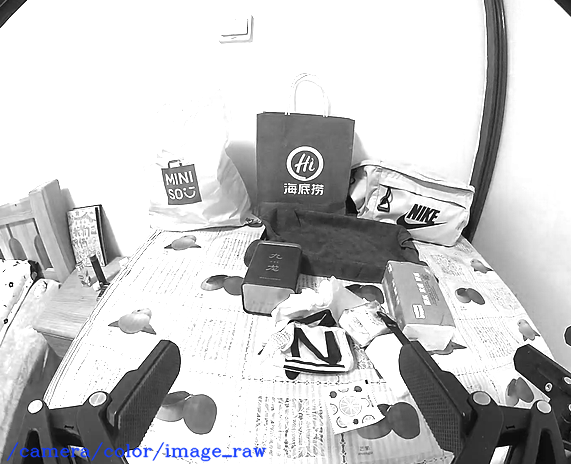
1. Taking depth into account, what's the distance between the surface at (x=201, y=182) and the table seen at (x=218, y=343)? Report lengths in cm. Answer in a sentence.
The distance of the surface at (x=201, y=182) from the table seen at (x=218, y=343) is about 33.9 cm.
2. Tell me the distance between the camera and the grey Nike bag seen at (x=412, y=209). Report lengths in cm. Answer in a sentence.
The grey Nike bag seen at (x=412, y=209) sits 60.2 cm from the camera.
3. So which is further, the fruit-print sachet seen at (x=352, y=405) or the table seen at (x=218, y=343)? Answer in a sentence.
Of the pair the fruit-print sachet seen at (x=352, y=405) and the table seen at (x=218, y=343), the one farther out is the table.
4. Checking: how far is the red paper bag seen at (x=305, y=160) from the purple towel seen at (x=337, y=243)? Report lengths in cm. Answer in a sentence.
The distance of the red paper bag seen at (x=305, y=160) from the purple towel seen at (x=337, y=243) is about 20.9 cm.
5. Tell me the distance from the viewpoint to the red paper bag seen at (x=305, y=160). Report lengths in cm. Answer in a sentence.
The red paper bag seen at (x=305, y=160) is at a depth of 60.6 cm.
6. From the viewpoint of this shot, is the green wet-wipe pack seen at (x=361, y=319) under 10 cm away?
Nope
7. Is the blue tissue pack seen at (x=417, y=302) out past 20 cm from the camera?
Yep
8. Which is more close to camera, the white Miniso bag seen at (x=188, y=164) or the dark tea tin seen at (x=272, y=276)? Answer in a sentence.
Of the two, the white Miniso bag seen at (x=188, y=164) and the dark tea tin seen at (x=272, y=276), the one nearest the camera is the dark tea tin.
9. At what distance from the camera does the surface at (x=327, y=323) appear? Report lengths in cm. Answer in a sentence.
Looking through the camera, the surface at (x=327, y=323) is about 34.6 cm away.
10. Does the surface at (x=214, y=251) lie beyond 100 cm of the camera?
Nope
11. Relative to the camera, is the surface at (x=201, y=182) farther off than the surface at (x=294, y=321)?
Yep
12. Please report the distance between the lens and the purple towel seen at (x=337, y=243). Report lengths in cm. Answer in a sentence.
Seen from the camera, the purple towel seen at (x=337, y=243) lies at a depth of 58.9 cm.
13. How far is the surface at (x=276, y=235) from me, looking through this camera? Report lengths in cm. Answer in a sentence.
From where the picture was taken, the surface at (x=276, y=235) is about 57.1 cm away.
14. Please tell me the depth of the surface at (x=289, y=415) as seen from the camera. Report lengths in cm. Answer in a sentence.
The distance between the camera and the surface at (x=289, y=415) comes out to 24.2 cm.
